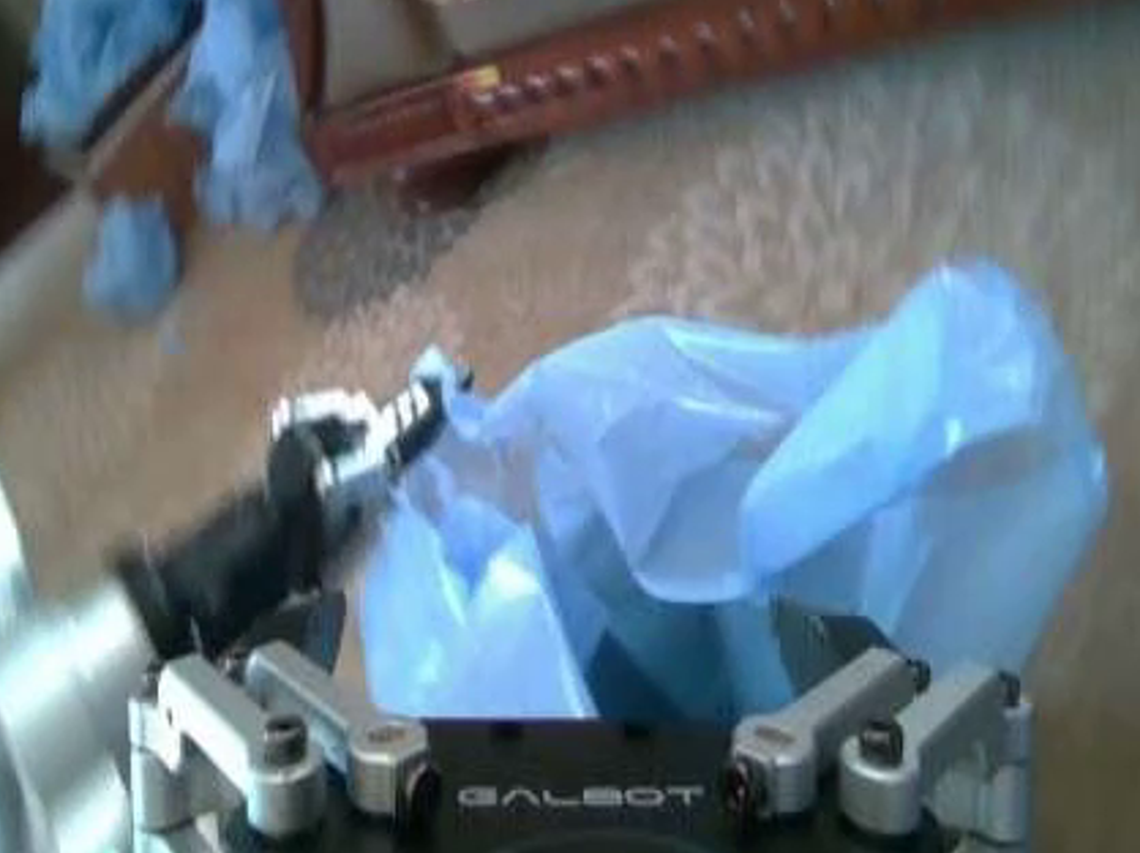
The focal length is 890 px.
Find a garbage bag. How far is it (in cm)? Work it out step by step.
Position in the image: (135, 262)
Edges: (91, 261), (178, 261)
Size in the image = 178 - 91 = 87 px
Physical size ≈ 13.7 cm
Distance = focal length * physical size / size in the image = 890 * 13.7 / 87 = 140.1 cm
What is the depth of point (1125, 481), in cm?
58.1
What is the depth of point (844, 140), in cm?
87.9
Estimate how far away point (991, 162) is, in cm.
77.3
